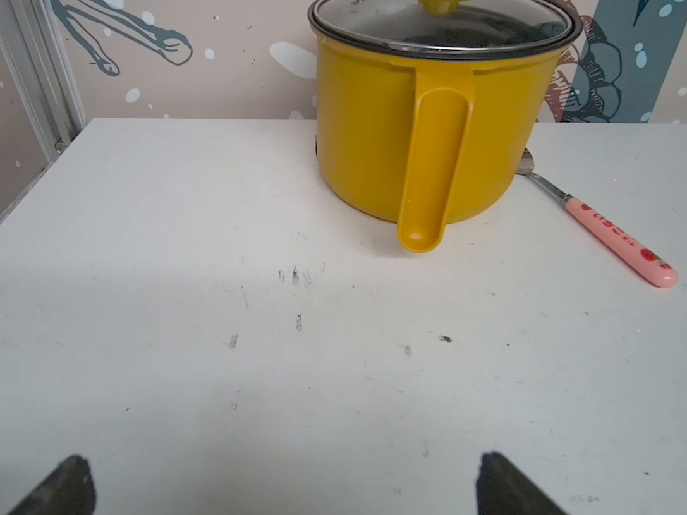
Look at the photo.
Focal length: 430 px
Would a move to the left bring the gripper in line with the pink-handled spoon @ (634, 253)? no
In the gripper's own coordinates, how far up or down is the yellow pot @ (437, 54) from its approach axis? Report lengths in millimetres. Move the gripper 64 millimetres up.
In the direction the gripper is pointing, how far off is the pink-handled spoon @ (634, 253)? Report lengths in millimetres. 175 millimetres or so.
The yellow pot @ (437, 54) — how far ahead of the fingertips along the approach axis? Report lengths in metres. About 0.181 metres, forward only.
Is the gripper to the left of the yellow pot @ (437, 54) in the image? yes
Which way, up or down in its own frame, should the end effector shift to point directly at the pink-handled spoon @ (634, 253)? Shift down.
